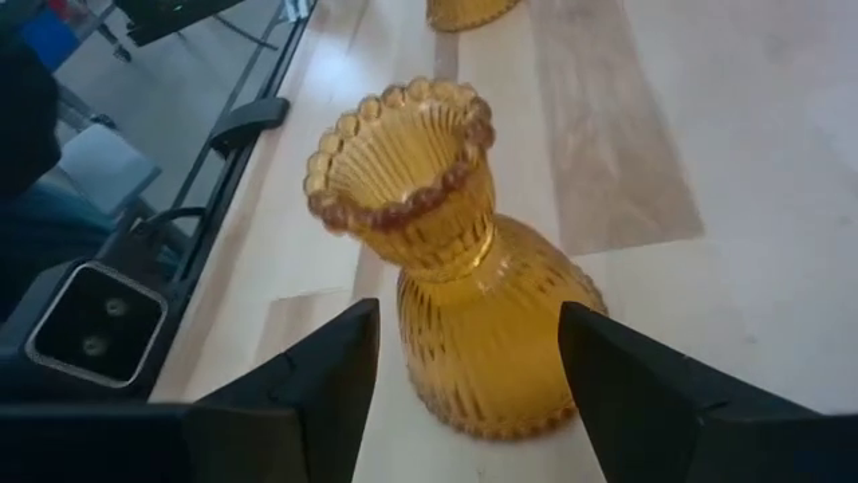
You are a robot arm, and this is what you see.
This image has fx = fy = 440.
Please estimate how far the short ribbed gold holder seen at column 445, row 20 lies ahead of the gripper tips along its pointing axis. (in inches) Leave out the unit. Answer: 8.2
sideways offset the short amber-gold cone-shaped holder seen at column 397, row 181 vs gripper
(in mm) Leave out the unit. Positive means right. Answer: -19
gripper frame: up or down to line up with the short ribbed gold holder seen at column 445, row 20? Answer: up
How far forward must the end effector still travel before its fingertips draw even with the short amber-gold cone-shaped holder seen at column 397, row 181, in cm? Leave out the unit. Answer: 1.1
